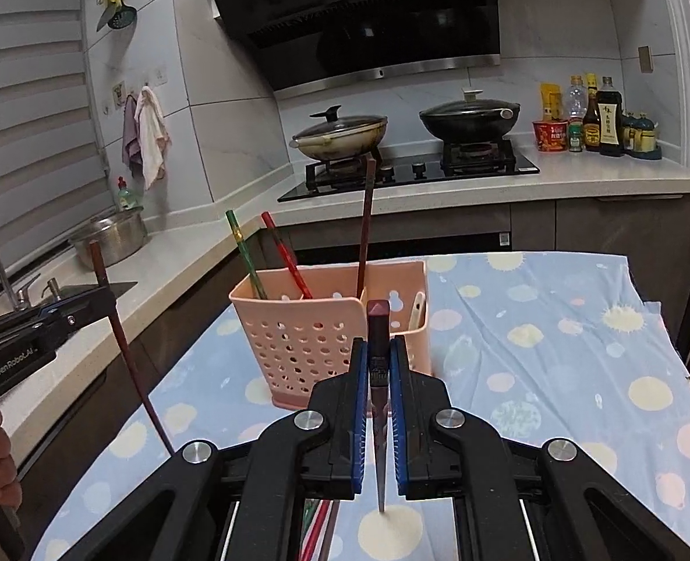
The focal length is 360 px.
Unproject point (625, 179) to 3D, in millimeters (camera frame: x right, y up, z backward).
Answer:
(689, 244, -671)

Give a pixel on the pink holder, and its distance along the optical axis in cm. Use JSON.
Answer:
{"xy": [308, 341], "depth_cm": 33.3}

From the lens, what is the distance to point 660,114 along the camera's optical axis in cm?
75.0

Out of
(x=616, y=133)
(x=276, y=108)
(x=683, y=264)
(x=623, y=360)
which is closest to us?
(x=623, y=360)

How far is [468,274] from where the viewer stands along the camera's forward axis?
564mm

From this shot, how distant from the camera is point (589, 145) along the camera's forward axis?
0.972 m

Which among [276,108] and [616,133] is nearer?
[616,133]

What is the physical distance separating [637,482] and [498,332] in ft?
0.860

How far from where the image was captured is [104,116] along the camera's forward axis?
0.976 meters

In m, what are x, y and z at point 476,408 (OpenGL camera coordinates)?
(0.130, -0.131, -0.334)

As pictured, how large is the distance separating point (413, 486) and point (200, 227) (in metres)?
1.060

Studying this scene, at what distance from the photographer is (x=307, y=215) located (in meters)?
0.948

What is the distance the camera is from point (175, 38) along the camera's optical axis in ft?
2.602

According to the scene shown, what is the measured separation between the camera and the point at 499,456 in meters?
0.064

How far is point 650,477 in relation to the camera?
19.0 centimetres

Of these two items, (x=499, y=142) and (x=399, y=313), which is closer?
(x=399, y=313)

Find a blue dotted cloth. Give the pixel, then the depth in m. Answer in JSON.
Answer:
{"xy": [552, 364], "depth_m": 0.351}

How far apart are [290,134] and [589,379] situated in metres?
1.439

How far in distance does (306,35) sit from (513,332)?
1.198 metres
